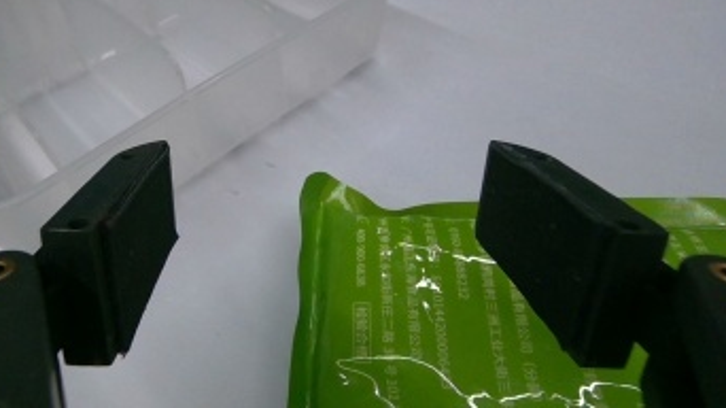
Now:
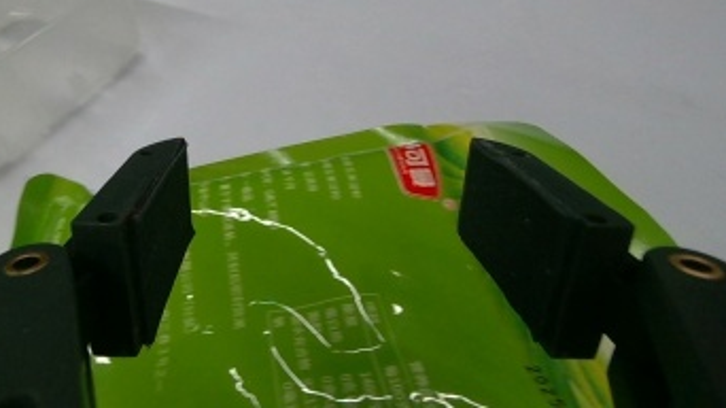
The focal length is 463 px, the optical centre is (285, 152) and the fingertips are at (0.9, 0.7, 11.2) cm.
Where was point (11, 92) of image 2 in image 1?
[273, 78]
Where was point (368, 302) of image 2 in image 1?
out of view
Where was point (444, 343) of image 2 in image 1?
out of view
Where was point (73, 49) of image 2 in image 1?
[330, 45]
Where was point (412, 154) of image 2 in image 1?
out of view
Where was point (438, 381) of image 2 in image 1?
out of view
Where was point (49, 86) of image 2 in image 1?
[298, 77]
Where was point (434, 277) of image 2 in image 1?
out of view
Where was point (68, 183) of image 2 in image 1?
[340, 186]
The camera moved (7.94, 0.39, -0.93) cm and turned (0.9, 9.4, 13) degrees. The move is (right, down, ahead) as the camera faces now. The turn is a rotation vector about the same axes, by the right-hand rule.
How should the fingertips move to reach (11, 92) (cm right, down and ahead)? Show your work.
Match in image 1: (273, 78)
Lens distortion: small
Without the rotation = (273, 78) rotated by (-0.9, -9.4, -13) degrees = (181, 97)
Shift in x = 181 - 11 = 170 px
Pixels from centre = 181 - 285 = -104 px
Depth = (focal length * move right - pixels from centre * move ahead) / shift = (463 * 7.94 - (-104) * (-0.93)) / 170 = (3676.22 - 96.72) / 170 = 3579.5 / 170 = 21.1 cm
Right of the camera = (x - centre x) * depth / focal length = (11 - 285) * 21.1 / 463 = -12.5 cm
Down from the camera = (y - centre y) * depth / focal length = (92 - 152) * 21.1 / 463 = -2.7 cm
Offset = (right, down, depth) - fingertips = (-12.5, -2.7, 21.1) - (0.9, 0.7, 11.2) = (-13.4, -3.4, 9.9) cm
Between the fingers? no
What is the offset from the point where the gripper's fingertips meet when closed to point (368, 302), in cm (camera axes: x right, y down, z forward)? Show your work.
Match in image 1: out of view, so can't triangulate
Depth by eye: about 13.7 cm
Right of the camera = (x - centre x) * depth / focal length = (368 - 285) * 13.7 / 463 = 2.5 cm
Down from the camera = (y - centre y) * depth / focal length = (302 - 152) * 13.7 / 463 = 4.4 cm
Offset = (right, down, depth) - fingertips = (2.5, 4.4, 13.7) - (0.9, 0.7, 11.2) = (1.6, 3.7, 2.5) cm
Between the fingers? no
